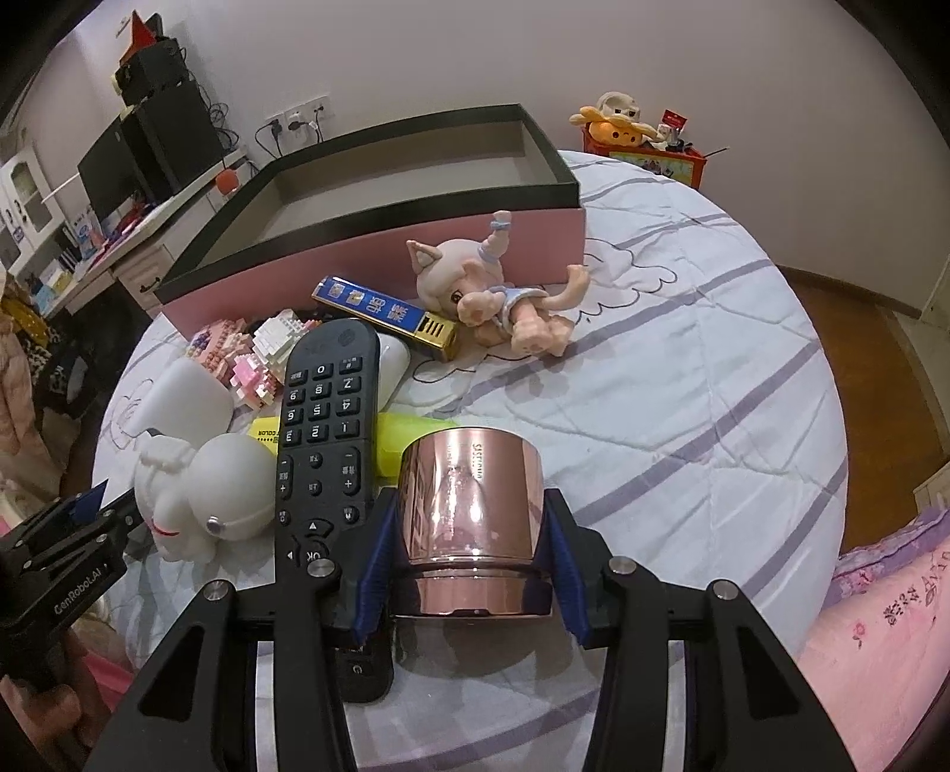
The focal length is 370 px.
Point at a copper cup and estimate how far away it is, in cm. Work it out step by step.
Pixel: (469, 486)
Opposite edges: (400, 522), (541, 522)
Apparent span = 541 - 400 = 141 px
Actual span ~ 3.9 cm
Depth = focal length * actual span / apparent span = 370 * 3.9 / 141 = 10.2 cm
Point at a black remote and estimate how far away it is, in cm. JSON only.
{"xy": [325, 492], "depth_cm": 11.7}
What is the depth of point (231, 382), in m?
0.168
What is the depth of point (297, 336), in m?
0.168
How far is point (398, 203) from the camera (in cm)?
15.3
